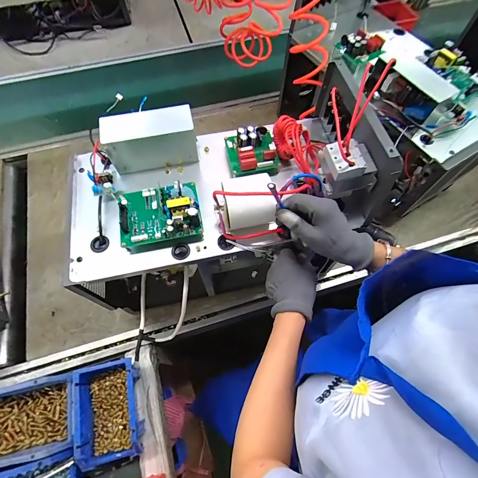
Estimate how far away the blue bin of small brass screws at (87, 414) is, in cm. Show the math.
Edge pixels: (98, 364), (106, 464)
Physical span ≈ 18.4 cm
Apparent span = √((106 − 98)² + (464 − 364)²) = 100 px
Focal length ≈ 290 px
Depth = focal length × physical span ÷ apparent span = 290 × 18.4 ÷ 100 = 53.4 cm
